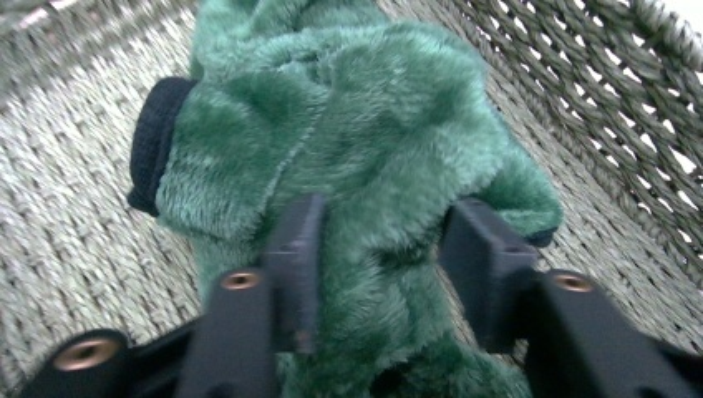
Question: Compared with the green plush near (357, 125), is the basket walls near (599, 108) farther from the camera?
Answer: yes

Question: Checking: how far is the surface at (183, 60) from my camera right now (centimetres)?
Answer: 18.2 cm

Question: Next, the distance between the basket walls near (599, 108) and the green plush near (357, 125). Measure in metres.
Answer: 0.114 m

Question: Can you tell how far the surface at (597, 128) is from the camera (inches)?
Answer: 5.9 in

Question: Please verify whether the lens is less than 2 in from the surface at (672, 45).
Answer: no

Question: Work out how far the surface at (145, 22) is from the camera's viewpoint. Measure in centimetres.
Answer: 18.7 cm

